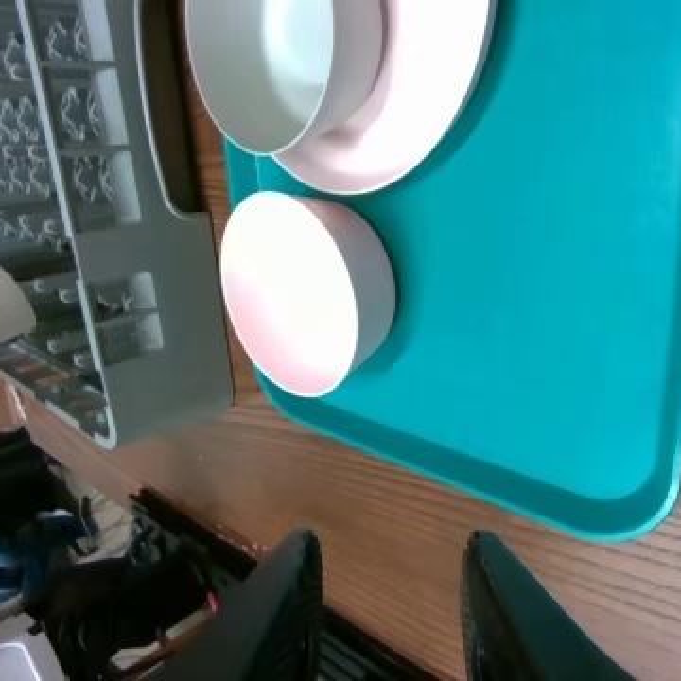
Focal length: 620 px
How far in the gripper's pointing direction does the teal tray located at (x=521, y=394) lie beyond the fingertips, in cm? ~20.7 cm
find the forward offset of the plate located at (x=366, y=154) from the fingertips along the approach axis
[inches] ~10.4 in
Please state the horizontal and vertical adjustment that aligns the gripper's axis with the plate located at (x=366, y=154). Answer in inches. left: 0.5 in, up: 1.0 in
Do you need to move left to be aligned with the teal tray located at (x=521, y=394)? no
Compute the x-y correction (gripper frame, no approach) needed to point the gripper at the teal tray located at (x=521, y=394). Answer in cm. right: 6.8 cm, down: 8.8 cm
